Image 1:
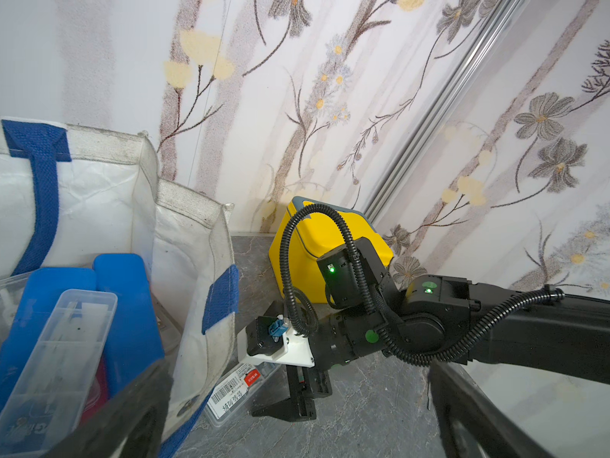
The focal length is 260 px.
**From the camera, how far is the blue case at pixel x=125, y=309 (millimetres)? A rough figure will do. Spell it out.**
Two hundred sixty-five millimetres

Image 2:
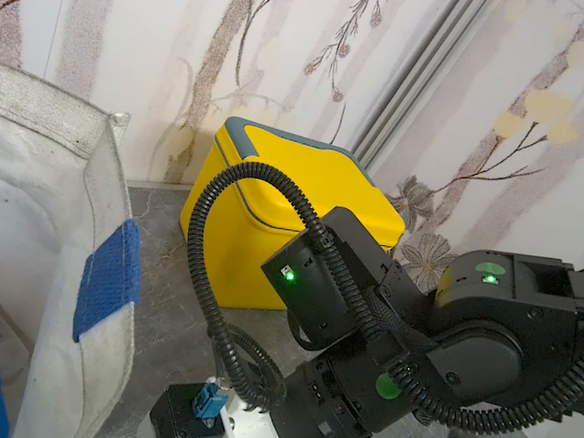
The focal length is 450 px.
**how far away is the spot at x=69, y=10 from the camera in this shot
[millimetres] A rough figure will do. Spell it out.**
Four hundred nineteen millimetres

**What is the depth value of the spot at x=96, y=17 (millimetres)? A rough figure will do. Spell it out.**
Four hundred forty millimetres

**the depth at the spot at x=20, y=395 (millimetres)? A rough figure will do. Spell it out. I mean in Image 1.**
One hundred seventy millimetres

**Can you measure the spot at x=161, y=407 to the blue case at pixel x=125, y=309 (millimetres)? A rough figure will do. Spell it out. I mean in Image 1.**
Two hundred twenty-five millimetres

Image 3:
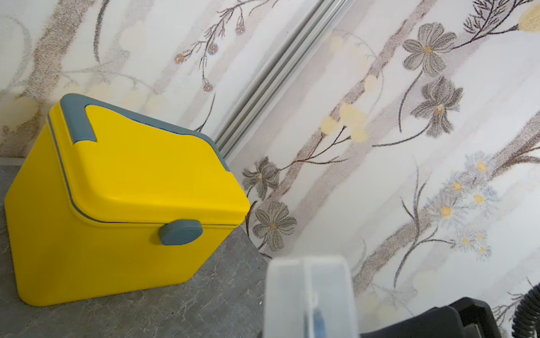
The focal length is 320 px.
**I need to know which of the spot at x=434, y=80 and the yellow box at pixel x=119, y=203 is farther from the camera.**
The spot at x=434, y=80

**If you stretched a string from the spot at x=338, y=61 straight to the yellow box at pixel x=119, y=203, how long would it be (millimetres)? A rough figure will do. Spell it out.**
Five hundred twenty-two millimetres

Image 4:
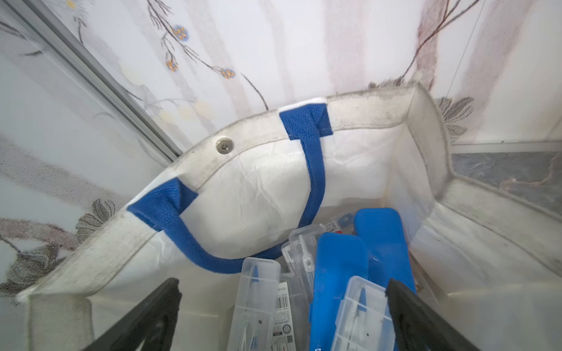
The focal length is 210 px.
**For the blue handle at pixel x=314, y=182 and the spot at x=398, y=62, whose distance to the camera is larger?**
The spot at x=398, y=62

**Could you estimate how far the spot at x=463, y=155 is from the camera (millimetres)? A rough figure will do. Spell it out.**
Three hundred thirty-two millimetres

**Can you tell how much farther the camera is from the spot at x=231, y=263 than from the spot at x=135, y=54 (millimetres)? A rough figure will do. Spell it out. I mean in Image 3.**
Eighty-six millimetres

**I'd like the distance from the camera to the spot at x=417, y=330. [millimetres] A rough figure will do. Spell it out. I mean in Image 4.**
Seventy-two millimetres

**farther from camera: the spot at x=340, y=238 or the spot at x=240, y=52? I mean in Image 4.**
The spot at x=240, y=52

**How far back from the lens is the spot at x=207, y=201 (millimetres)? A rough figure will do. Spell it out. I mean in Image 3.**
Three hundred seventy-seven millimetres

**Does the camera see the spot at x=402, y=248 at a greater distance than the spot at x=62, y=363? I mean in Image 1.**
Yep

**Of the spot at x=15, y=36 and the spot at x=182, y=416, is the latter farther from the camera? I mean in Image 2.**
Nope

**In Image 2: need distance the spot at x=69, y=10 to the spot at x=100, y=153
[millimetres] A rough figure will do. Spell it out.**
Two hundred ninety-two millimetres

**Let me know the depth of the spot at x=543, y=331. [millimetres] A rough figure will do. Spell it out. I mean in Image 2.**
Two hundred thirty-eight millimetres

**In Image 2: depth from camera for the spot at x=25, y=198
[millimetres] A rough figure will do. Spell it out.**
Two hundred forty-six millimetres

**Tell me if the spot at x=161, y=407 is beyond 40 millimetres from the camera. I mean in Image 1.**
Yep

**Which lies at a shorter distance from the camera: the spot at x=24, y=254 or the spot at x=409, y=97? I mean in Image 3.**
The spot at x=24, y=254

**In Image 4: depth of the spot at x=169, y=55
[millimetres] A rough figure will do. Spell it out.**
Three hundred forty-five millimetres

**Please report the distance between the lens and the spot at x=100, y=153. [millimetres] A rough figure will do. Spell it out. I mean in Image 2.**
Two hundred seventeen millimetres

